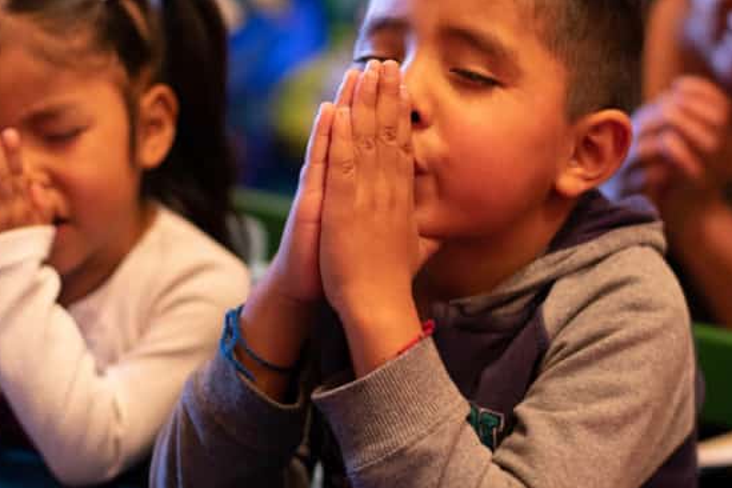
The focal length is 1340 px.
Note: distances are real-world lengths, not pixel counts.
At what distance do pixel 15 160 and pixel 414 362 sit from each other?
40 centimetres

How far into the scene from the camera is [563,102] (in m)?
0.93

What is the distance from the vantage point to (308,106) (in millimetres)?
3519

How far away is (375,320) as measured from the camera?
831 mm

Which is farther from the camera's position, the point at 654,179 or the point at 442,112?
the point at 654,179

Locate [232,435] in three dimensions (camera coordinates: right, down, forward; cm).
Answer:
(-9, 12, 88)

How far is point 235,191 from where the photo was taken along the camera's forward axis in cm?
140

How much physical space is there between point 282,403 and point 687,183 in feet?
2.38

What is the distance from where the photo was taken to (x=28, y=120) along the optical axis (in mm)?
1119

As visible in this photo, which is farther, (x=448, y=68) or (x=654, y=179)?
(x=654, y=179)

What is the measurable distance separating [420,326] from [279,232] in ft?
1.94

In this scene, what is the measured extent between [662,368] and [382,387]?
201 millimetres

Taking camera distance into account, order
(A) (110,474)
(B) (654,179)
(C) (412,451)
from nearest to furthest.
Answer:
(C) (412,451)
(A) (110,474)
(B) (654,179)

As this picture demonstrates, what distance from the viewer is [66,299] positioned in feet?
3.88

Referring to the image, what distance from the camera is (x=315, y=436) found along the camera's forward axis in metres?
1.03

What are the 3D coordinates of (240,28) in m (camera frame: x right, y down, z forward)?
(-0.32, -0.55, 3.44)

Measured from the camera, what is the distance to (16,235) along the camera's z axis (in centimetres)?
104

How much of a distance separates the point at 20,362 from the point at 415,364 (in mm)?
362

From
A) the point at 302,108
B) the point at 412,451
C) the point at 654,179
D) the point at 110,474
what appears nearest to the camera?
the point at 412,451

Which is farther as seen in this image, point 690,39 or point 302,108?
point 302,108

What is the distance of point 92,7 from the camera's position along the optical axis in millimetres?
1173

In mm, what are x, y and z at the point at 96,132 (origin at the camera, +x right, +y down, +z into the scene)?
(-225, -93, 1140)

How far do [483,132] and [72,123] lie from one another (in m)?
0.40
